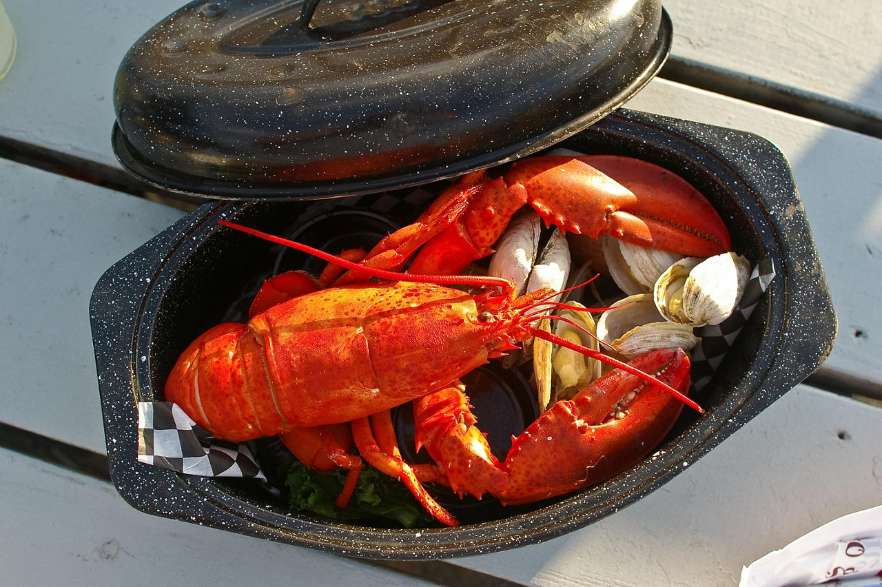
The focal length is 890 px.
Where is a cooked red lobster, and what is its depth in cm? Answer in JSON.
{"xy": [447, 342], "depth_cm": 56.0}
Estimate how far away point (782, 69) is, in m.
0.691
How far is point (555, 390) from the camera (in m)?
0.581
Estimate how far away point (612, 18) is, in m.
0.512
